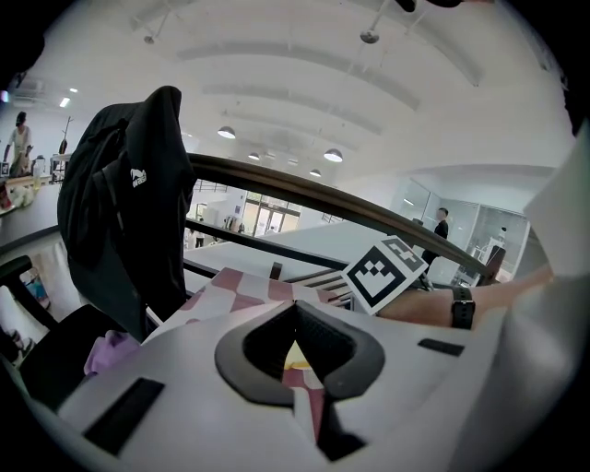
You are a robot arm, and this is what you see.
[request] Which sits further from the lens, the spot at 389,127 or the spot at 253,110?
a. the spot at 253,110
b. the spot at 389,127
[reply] a. the spot at 253,110
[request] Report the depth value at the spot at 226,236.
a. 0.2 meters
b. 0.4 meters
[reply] b. 0.4 meters
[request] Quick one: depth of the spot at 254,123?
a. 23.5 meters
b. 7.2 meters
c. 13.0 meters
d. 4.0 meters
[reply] d. 4.0 meters
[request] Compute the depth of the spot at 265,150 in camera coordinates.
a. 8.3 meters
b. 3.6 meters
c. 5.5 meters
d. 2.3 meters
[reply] c. 5.5 meters
